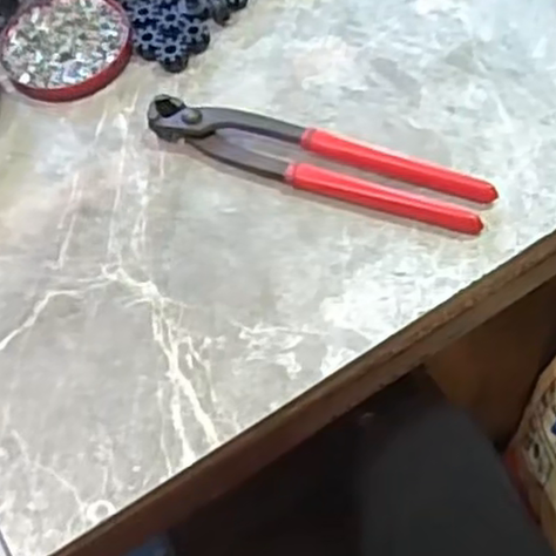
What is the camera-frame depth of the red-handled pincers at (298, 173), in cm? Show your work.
Opposite edges: (149, 105), (491, 203)
True span across the line of sight ≈ 19.9 cm
Apparent span = √((491 - 149)² + (203 - 105)²) = 356 px
Focal length ≈ 810 px
Depth = focal length × true span / apparent span = 810 × 19.9 / 356 = 45.3 cm
